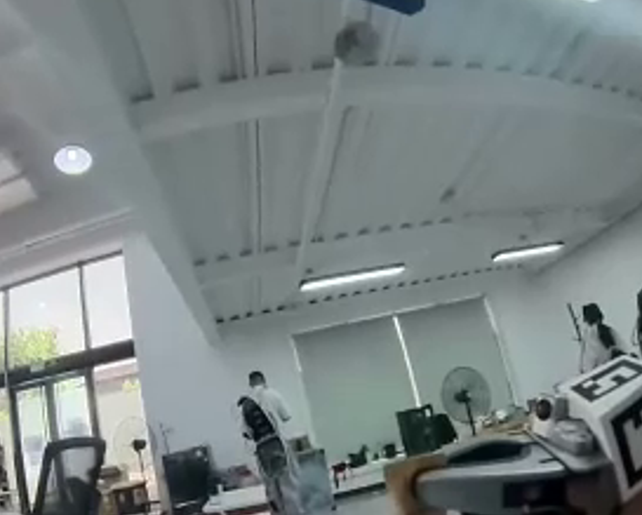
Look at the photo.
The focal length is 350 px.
Question: Check the photo: how much farther is the spot at [351, 323] than the spot at [241, 184] in meters? Just the number.
Answer: 2.9

Question: the depth at the spot at [55, 158] in meters? Just the number.
Answer: 4.1

Question: Depth to the spot at [222, 337], please. In meters, please. Just the number.
Answer: 5.0

Question: How long would a straight line from the spot at [241, 184] to the spot at [351, 323] be in meters? Just the number.
Answer: 3.5

Question: What's the distance to the spot at [304, 217] from the camera position in meters? Just the number.
Answer: 3.1

